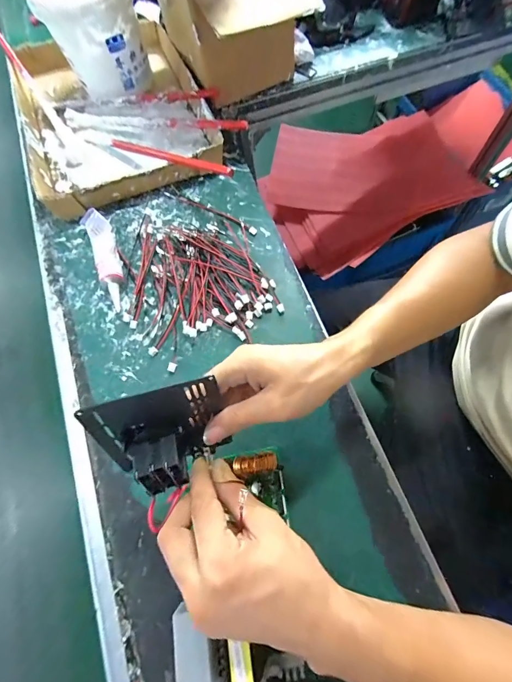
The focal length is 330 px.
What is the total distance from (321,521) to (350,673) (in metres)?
0.108

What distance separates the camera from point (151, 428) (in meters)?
0.244

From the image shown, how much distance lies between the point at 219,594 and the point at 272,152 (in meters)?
1.067

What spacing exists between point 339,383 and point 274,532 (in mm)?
114

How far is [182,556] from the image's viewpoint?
22.2 cm

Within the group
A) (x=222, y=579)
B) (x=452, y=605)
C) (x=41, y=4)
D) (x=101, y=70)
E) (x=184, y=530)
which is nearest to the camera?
(x=222, y=579)

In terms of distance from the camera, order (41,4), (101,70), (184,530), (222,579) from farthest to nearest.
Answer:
(101,70)
(41,4)
(184,530)
(222,579)

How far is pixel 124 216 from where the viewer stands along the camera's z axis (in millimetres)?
445

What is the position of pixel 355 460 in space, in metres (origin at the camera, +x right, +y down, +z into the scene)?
(0.100, 0.117, 0.319)

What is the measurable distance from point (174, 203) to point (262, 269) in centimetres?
15.9

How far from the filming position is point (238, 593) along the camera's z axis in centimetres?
20.1

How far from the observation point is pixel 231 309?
0.377 metres

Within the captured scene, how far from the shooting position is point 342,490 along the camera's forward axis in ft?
1.035

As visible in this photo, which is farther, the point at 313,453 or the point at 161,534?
the point at 313,453

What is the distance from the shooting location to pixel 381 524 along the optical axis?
30.4cm

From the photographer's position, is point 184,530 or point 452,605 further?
point 452,605

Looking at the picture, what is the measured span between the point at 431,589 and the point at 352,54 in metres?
0.730

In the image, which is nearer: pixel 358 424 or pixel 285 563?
pixel 285 563

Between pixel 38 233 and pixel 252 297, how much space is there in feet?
0.982

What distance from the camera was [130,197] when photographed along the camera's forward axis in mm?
452

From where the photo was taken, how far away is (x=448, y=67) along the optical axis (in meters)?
0.534

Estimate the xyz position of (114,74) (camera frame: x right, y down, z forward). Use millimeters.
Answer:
(-201, -388, 482)

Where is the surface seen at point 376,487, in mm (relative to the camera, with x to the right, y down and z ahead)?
(119, 141, 312)
